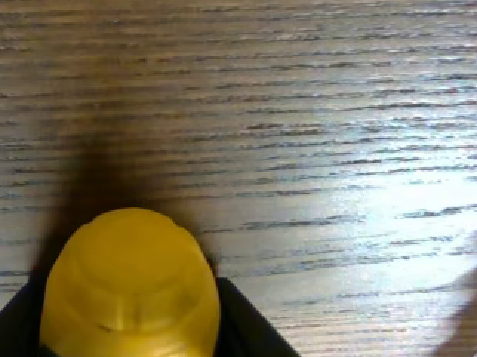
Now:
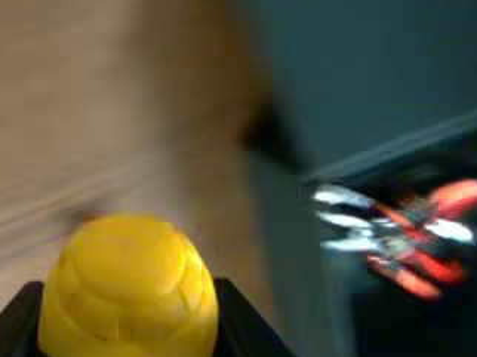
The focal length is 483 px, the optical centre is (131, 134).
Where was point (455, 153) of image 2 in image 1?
out of view
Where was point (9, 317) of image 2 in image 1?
on the gripper
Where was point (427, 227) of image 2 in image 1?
out of view
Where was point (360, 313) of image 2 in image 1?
out of view
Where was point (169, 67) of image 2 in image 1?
out of view
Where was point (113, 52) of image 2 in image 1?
out of view
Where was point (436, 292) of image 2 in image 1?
out of view
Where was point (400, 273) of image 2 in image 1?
out of view
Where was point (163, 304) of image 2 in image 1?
moved
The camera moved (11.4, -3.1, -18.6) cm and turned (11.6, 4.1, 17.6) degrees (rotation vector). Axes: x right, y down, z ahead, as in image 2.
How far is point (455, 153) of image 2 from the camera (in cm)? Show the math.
Match in image 1: out of view, so can't triangulate
Depth by eye ≈ 33.3 cm
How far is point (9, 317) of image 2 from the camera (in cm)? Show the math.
Match in image 1: it moves with the camera, so can't triangulate
Depth by eye ≈ 7.6 cm
